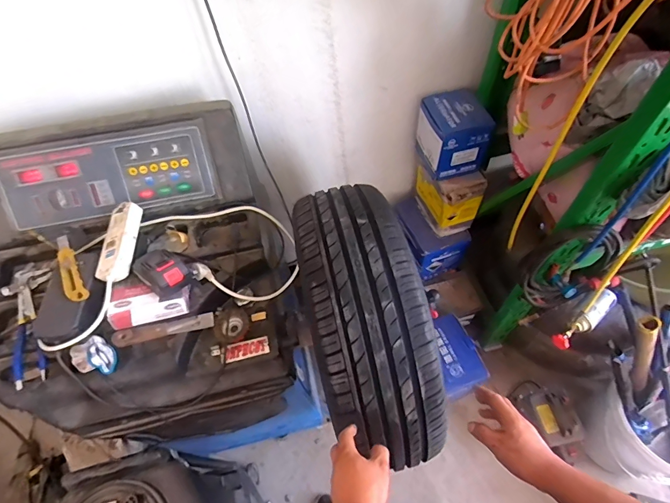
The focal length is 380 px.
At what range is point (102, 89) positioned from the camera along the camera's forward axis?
911 mm

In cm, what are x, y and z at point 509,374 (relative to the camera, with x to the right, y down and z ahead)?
(67.7, 47.7, 143.9)

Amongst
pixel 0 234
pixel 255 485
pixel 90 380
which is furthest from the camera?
pixel 255 485

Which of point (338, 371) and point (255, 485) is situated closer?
point (338, 371)

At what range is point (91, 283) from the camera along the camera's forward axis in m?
0.746

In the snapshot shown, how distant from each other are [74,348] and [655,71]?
1.199 metres

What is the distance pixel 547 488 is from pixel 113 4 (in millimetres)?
1134

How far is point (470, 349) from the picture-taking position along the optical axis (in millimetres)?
1264

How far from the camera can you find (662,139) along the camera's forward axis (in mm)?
630

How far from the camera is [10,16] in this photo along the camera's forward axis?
0.778 meters

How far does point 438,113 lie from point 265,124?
1.607ft

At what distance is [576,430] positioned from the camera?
3.787 ft

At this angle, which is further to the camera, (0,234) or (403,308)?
(0,234)

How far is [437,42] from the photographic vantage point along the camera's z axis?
1032mm

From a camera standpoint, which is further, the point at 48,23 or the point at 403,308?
the point at 48,23

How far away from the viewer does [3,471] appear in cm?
149.9

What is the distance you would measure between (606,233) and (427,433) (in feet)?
1.875

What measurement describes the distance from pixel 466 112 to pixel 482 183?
24.1 centimetres

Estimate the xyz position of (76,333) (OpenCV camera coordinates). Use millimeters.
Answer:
(-474, 151, 712)

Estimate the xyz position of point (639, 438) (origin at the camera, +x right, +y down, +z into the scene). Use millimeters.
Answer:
(854, 523, 1026)

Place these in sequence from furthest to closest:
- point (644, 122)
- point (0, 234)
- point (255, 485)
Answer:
point (255, 485), point (0, 234), point (644, 122)

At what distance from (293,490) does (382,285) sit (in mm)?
1012

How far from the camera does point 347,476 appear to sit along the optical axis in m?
0.490
